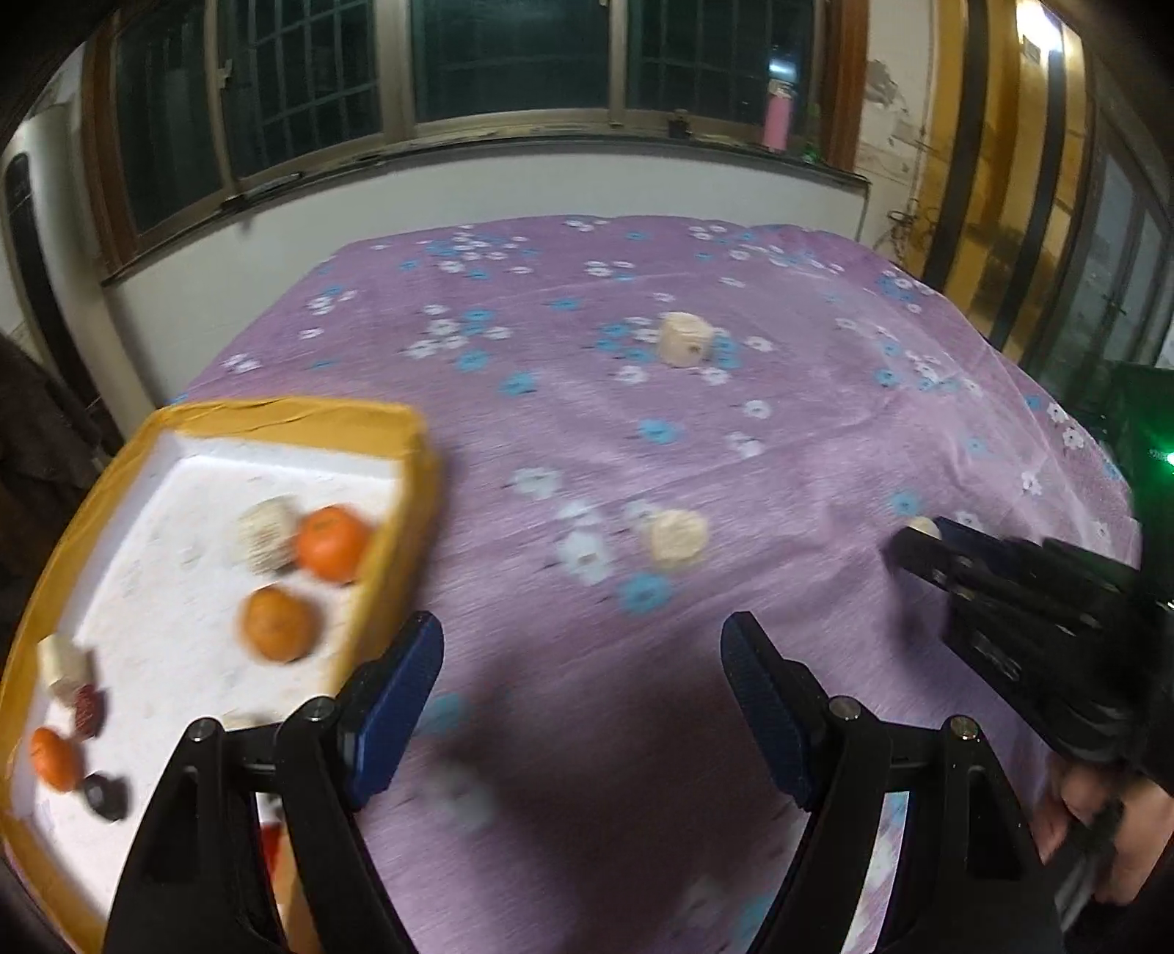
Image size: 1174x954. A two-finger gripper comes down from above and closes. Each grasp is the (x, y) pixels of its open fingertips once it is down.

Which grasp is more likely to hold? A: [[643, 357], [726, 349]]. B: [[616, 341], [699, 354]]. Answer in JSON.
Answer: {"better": "A", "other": "finger_hits_object"}

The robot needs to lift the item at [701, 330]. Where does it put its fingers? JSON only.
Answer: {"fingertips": [[642, 343], [725, 358]]}

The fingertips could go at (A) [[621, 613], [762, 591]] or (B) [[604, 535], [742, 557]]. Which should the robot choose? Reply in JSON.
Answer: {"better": "B", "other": "misses"}

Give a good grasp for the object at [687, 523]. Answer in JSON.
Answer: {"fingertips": [[624, 533], [723, 561]]}

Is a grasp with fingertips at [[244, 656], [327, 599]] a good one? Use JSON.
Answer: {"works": true}

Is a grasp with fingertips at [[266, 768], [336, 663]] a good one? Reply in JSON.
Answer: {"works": false, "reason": "misses"}

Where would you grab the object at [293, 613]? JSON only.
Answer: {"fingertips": [[252, 683], [323, 589]]}

